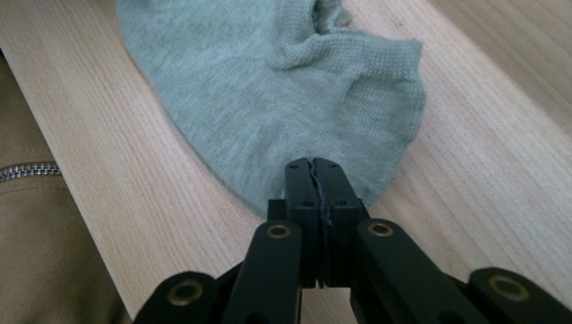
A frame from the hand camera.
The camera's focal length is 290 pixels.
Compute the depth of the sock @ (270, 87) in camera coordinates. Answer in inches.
about 4.8 in
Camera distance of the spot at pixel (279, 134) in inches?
about 4.5 in
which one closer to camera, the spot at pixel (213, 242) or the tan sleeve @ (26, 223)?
the spot at pixel (213, 242)
